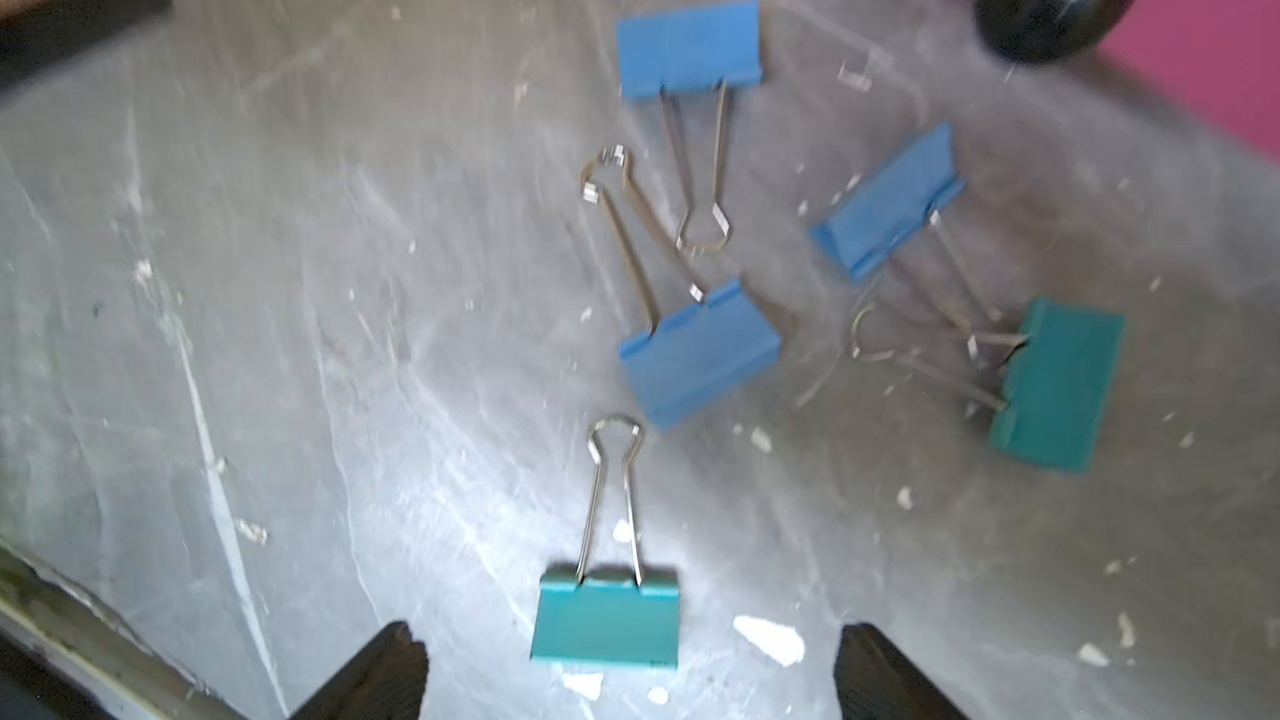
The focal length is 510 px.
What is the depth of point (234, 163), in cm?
21.0
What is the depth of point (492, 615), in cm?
19.5
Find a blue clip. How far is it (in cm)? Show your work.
Location: (917, 183)
Endpoints: (832, 258), (952, 153)
Size in the image = sqrt((952 - 832)^2 + (258 - 153)^2) = 159 px
Physical size ≈ 5.6 cm
Distance from the camera = focal length * physical size / size in the image = 510 * 5.6 / 159 = 18.0 cm
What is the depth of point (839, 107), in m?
0.19
